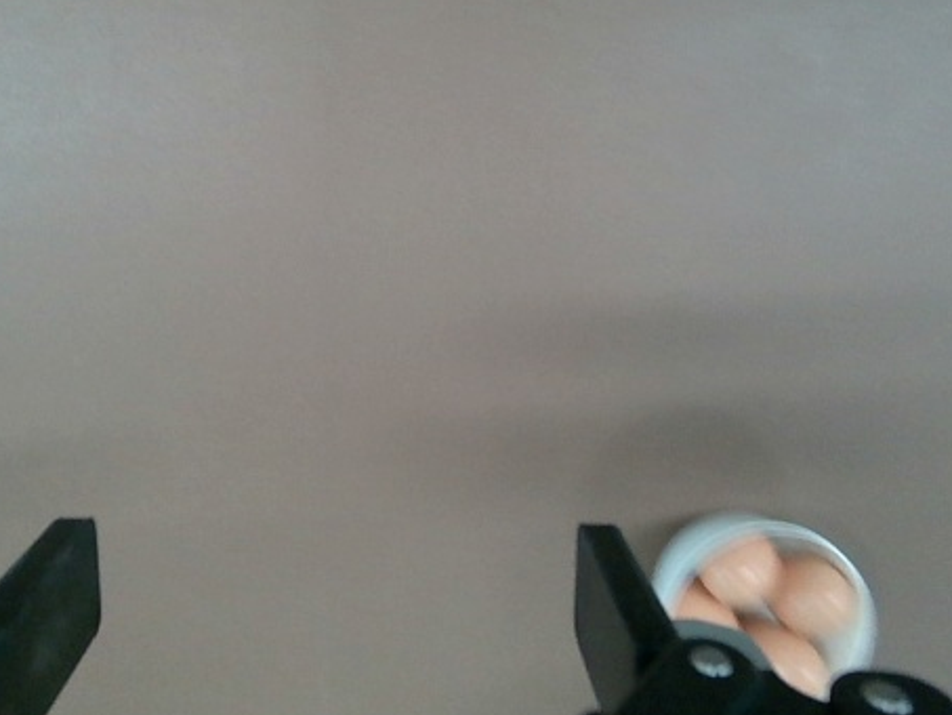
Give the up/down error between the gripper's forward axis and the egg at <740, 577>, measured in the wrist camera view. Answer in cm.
down: 14.9
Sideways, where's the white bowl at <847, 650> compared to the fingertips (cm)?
right: 26.1
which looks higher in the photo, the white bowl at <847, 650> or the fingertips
the fingertips
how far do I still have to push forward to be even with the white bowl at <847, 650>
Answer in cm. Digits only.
25.7
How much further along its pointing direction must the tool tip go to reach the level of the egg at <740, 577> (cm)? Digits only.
25.2
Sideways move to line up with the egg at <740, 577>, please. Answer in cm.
right: 19.7
